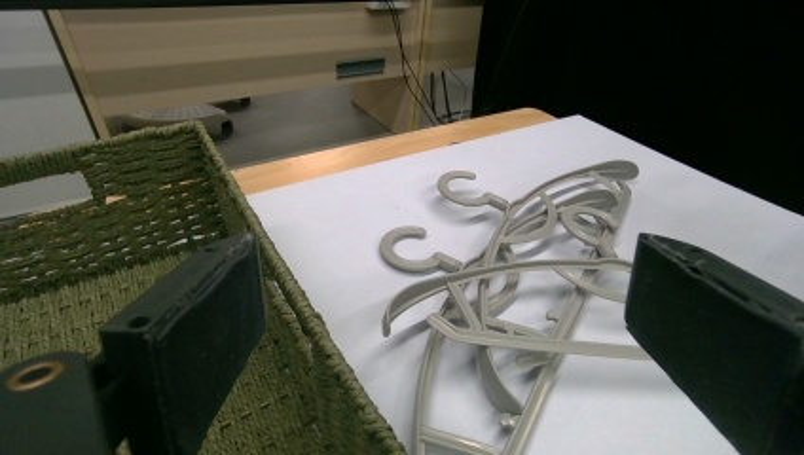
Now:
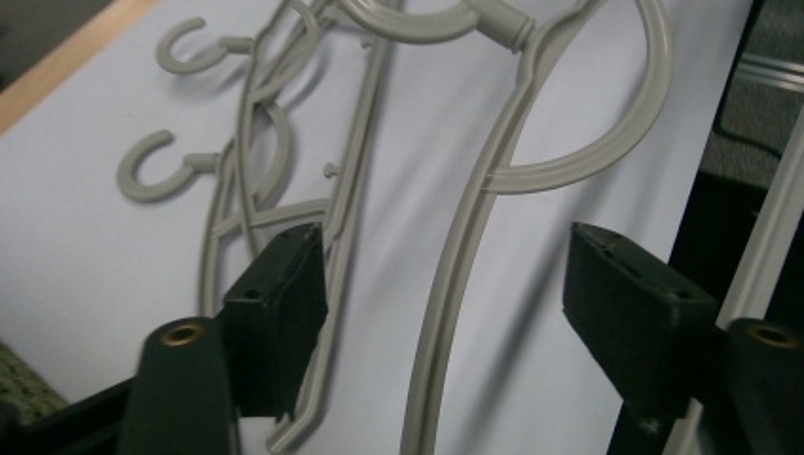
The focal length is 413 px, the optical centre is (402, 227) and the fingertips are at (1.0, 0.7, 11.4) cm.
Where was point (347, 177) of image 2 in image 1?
[566, 326]
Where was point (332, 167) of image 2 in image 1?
[554, 314]
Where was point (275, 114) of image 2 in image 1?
[510, 256]
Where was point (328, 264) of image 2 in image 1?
[533, 383]
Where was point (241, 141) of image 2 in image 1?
[487, 262]
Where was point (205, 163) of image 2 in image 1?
[448, 264]
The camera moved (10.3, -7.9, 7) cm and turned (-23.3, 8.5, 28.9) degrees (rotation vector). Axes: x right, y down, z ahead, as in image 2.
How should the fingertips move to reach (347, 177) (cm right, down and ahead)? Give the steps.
Match in image 1: (566, 326)
Lens distortion: small
Corrected for the turn = (566, 326) rotated by (23.3, -8.5, -28.9) degrees = (488, 87)
Disparity in x = 488 - 347 = 141 px
Pixels from centre = 488 - 402 = 86 px
Depth = (focal length * move right - pixels from centre * move ahead) / disparity = (413 * 10.3 - 86 * 7) / 141 = (4253.9 - 602) / 141 = 3651.9 / 141 = 25.9 cm
Right of the camera = (x - centre x) * depth / focal length = (347 - 402) * 25.9 / 413 = -3.4 cm
Down from the camera = (y - centre y) * depth / focal length = (177 - 227) * 25.9 / 413 = -3.1 cm
From the fingertips = (right, down, depth) - fingertips = (-3.4, -3.1, 25.9) - (1.0, 0.7, 11.4) = (-4.4, -3.8, 14.5) cm
Would closing now pinch that exact spot? no
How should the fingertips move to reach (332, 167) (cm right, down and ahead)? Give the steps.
Match in image 1: (554, 314)
Lens distortion: small
Corrected for the turn = (554, 314) rotated by (23.3, -8.5, -28.9) degrees = (473, 81)
Disparity in x = 473 - 332 = 141 px
Pixels from centre = 473 - 402 = 71 px
Depth = (focal length * move right - pixels from centre * move ahead) / disparity = (413 * 10.3 - 71 * 7) / 141 = (4253.9 - 497) / 141 = 3756.9 / 141 = 26.6 cm
Right of the camera = (x - centre x) * depth / focal length = (332 - 402) * 26.6 / 413 = -4.5 cm
Down from the camera = (y - centre y) * depth / focal length = (167 - 227) * 26.6 / 413 = -3.9 cm
From the fingertips = (right, down, depth) - fingertips = (-4.5, -3.9, 26.6) - (1.0, 0.7, 11.4) = (-5.5, -4.6, 15.2) cm
Would closing now pinch that exact spot? no
